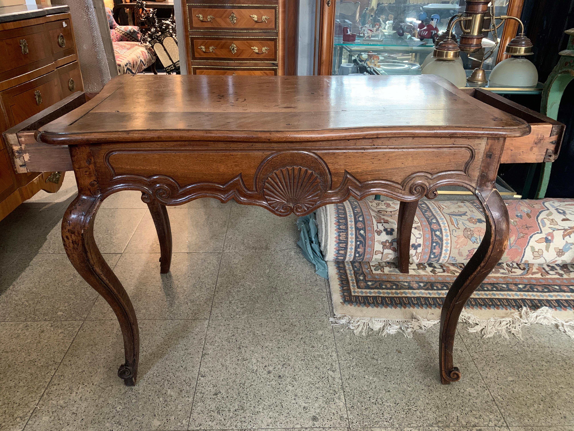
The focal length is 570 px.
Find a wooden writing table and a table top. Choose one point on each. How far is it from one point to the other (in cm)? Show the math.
Wooden writing table: at (283, 159), depth ≈ 110.6 cm
Table top: at (276, 109), depth ≈ 119.4 cm
Offset across the image ≈ 11.5 cm
Depth offset = 119.4 - 110.6 = 8.8 cm
Distance = √(offset across the image² + depth offset²) = √(11.5² + 8.8²) = 14.5 cm
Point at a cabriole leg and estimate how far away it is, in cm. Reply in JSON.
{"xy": [473, 277], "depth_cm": 121.3}
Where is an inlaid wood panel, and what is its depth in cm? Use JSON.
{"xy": [232, 18], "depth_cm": 240.1}
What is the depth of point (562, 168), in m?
2.112
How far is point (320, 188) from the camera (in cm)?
113.6
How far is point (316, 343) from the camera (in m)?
1.457
